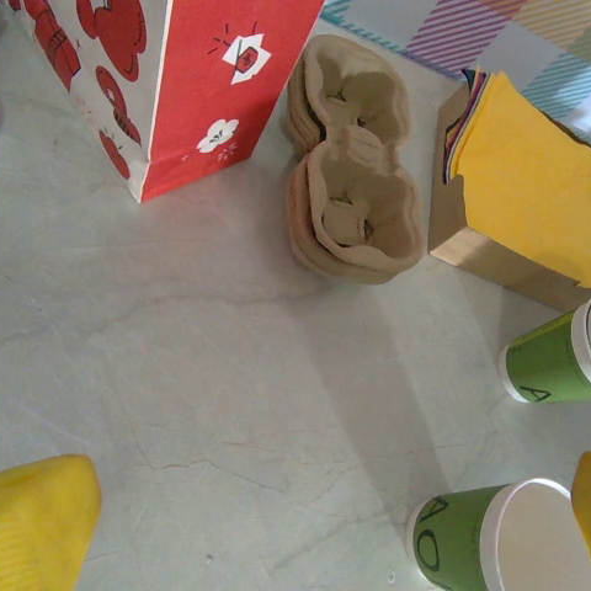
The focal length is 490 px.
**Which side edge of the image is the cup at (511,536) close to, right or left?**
Right.

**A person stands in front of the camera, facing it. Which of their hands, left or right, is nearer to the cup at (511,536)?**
Left.

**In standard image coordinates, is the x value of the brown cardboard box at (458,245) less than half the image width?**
No.

